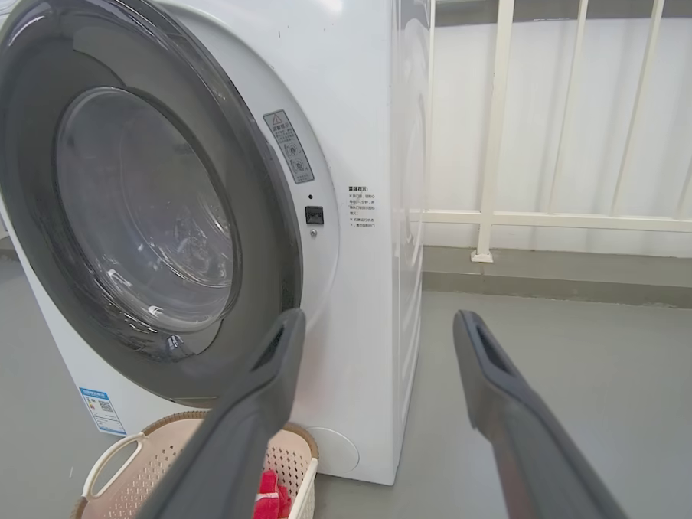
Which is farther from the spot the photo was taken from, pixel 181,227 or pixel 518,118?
pixel 518,118
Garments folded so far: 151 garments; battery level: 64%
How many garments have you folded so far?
151 garments
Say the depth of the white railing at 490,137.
~105.6 cm
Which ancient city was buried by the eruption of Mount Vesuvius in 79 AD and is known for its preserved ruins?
Pompeii
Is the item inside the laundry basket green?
No, it's red.
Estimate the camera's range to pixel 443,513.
~54.6 cm
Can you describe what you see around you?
A white front-loading washing machine with a dark-rimmed round door stands on a smooth grey floor. A light-coloured perforated basket sits in front of it, and a white railing runs along a low ledge behind. My two dark gripper fingers reach in from the bottom of the view.
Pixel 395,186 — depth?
~40.3 cm
